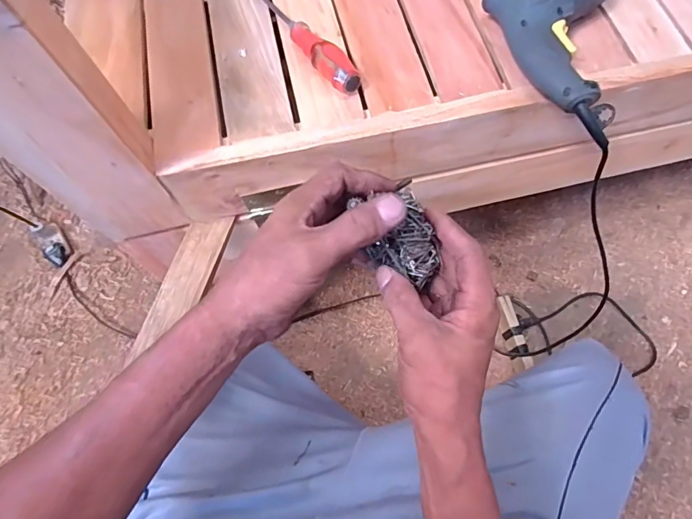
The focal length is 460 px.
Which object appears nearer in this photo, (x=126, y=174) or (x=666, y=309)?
(x=126, y=174)

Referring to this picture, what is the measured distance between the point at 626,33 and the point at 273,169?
0.451 m

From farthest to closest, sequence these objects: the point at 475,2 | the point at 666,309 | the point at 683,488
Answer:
the point at 666,309, the point at 683,488, the point at 475,2

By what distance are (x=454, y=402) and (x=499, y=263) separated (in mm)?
686

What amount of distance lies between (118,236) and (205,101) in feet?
0.636

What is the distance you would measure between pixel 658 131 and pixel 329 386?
0.684 metres

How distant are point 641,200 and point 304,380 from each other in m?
0.852

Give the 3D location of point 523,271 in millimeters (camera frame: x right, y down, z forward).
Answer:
(377, 26, 931)

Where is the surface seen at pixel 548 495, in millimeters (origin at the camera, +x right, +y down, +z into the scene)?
(202, 235, 433)

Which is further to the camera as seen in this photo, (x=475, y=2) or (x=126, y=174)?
(x=475, y=2)

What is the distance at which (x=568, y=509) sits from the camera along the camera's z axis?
42.5cm

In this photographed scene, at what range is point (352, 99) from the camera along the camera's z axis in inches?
20.23

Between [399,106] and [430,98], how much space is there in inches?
1.43

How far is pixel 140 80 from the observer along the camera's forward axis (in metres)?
0.544

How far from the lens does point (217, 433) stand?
56.1cm

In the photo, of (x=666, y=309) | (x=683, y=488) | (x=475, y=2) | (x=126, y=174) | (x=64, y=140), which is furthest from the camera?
(x=666, y=309)

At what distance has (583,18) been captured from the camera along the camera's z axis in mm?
532

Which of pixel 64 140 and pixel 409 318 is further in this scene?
pixel 64 140

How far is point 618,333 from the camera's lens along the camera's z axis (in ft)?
2.815

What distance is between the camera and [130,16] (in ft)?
1.948

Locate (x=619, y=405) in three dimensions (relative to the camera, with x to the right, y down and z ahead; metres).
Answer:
(0.303, 0.161, 0.473)

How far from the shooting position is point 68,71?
1.203 ft

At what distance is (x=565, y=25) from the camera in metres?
0.487
